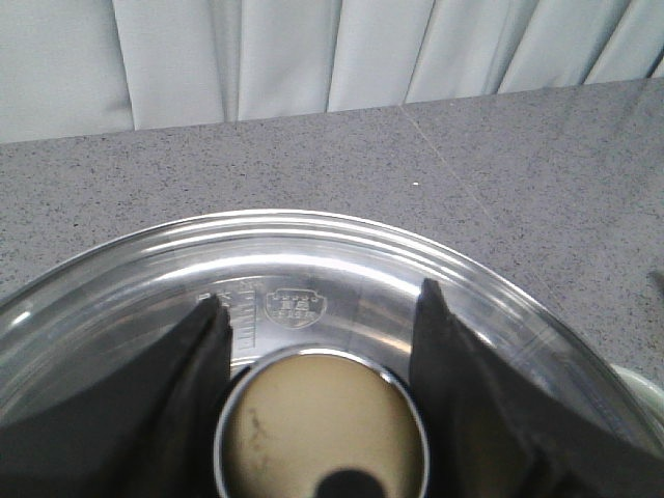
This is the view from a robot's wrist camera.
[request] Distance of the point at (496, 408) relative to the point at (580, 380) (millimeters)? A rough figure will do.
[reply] About 119 millimetres.
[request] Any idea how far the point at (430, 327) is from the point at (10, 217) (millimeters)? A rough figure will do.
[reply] That's roughly 363 millimetres.
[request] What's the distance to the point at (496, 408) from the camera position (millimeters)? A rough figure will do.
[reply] The camera is 80 millimetres from the point at (496, 408).
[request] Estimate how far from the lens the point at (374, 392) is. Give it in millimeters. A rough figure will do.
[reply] 100 millimetres, roughly.
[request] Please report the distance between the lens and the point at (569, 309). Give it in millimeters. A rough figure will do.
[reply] Its depth is about 382 millimetres.
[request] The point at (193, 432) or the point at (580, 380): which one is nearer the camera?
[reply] The closer one is the point at (193, 432).
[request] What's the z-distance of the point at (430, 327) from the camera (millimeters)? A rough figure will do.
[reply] Estimated at 117 millimetres.
